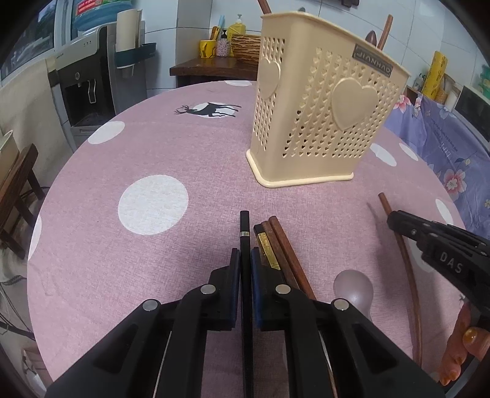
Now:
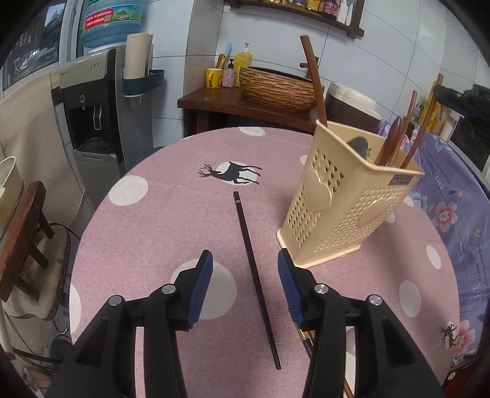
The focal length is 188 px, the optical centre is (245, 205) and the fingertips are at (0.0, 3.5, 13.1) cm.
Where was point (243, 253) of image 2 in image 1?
[204, 169]
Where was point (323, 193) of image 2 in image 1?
[273, 70]
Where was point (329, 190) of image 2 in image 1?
[277, 63]
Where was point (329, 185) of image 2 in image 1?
[277, 58]
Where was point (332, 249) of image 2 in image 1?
[310, 163]
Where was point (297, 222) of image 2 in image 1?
[260, 124]
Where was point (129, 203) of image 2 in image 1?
[104, 140]
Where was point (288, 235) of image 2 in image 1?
[254, 147]
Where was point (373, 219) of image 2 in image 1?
[356, 120]
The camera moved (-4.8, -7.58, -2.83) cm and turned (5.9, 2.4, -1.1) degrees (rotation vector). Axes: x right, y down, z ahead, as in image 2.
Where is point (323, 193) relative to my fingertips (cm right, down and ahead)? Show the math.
Same point in image 1: (273, 70)
Lens distortion: too large to triangulate
Depth by eye ~ 14.8 cm
Right of the camera ~ 6.5 cm
Down from the camera ~ -1.0 cm
Offset = (right, down, depth) - fingertips = (6.5, -1.0, 14.8) - (0.0, 3.5, 13.1) = (6.5, -4.5, 1.7) cm
Is that point where the fingertips would close? no
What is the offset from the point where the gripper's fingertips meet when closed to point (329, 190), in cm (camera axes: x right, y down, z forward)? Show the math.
Same point in image 1: (277, 63)
Lens distortion: too large to triangulate
Depth by eye ~ 14.1 cm
Right of the camera ~ 6.8 cm
Down from the camera ~ -1.2 cm
Offset = (right, down, depth) - fingertips = (6.8, -1.2, 14.1) - (0.0, 3.5, 13.1) = (6.8, -4.7, 1.0) cm
Is that point where the fingertips would close? no
